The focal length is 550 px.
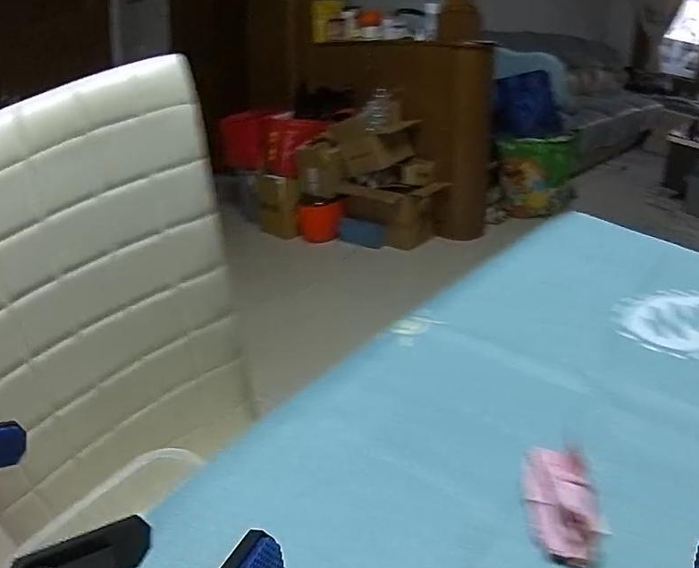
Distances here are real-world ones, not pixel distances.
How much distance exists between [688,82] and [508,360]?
18.441 ft

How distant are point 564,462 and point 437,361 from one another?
117mm

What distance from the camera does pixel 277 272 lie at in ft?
7.242

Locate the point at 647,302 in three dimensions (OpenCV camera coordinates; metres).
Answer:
(0.227, 0.008, 0.381)

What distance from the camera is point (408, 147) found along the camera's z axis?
2.268 m

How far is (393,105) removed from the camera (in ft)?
7.272

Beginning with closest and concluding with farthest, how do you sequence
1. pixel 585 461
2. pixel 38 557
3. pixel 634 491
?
pixel 38 557, pixel 634 491, pixel 585 461

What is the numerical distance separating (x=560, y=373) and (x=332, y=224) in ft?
6.948

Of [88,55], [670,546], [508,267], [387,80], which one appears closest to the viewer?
[670,546]

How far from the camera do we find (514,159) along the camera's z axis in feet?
7.914

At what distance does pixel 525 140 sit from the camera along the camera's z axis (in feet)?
7.878

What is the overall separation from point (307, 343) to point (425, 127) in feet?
3.454

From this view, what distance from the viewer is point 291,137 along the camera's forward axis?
2336mm

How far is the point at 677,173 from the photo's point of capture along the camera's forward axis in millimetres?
2729

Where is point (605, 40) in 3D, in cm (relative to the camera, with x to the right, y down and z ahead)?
(238.8, -261.4, 483.1)

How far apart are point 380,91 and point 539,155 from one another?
782 millimetres

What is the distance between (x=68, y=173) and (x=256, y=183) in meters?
2.088

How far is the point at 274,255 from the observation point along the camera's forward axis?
2.353 m

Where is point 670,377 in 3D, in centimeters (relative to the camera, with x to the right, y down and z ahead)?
(19.8, 5.4, 29.7)

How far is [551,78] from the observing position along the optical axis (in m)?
2.498

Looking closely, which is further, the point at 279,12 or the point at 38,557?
the point at 279,12

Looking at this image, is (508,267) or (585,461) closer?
(585,461)

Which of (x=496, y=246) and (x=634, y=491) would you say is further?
(x=496, y=246)
